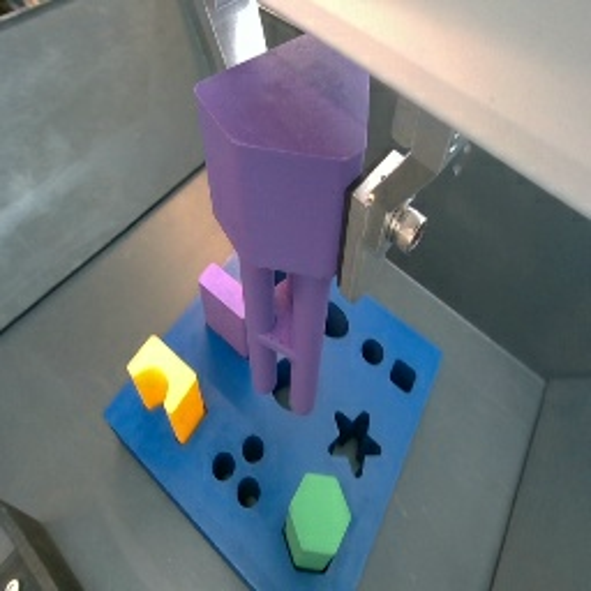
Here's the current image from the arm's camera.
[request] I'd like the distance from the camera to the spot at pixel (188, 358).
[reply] 338 mm
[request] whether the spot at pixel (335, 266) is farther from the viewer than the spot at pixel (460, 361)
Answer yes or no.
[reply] no
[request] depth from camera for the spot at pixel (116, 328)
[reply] 403 mm
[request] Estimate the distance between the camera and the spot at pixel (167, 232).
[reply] 473 mm
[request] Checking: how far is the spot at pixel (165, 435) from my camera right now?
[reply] 304 mm
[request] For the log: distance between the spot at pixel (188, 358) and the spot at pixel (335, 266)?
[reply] 236 mm
